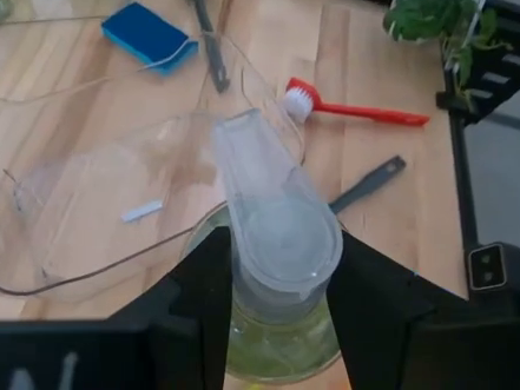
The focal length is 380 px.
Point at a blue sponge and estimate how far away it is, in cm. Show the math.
Pixel: (137, 30)
Edges: (113, 14), (183, 61)
Size in the image = √((183 − 113)² + (61 − 14)²) = 84 px
Physical size ≈ 11.1 cm
Depth = focal length × physical size / size in the image = 380 × 11.1 / 84 = 50.2 cm
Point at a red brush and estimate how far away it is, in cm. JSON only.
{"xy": [302, 101], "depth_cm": 44.8}
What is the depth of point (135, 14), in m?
0.488
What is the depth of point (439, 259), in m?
0.421
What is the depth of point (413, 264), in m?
0.413
